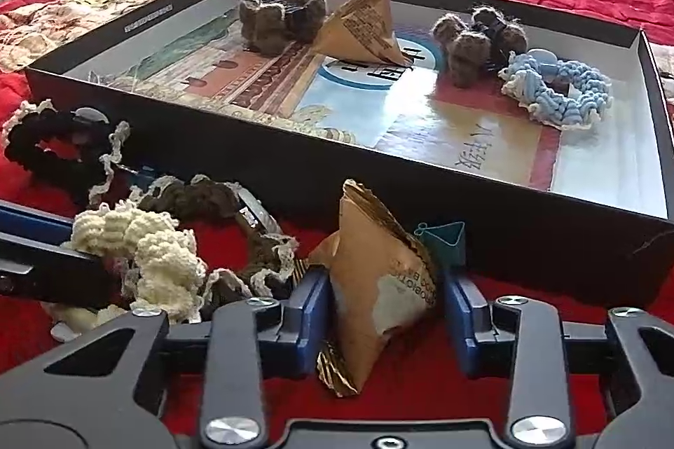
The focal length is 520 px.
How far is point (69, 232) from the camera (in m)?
0.158
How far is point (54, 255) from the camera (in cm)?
13.5
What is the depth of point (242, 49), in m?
0.339
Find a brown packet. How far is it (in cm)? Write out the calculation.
Location: (381, 272)
Edges: (314, 249), (405, 327)
Size in the image = √((405 - 314)² + (327 - 249)²) = 120 px
True size ≈ 3.4 cm
Distance = focal length × true size / size in the image = 520 × 3.4 / 120 = 14.7 cm
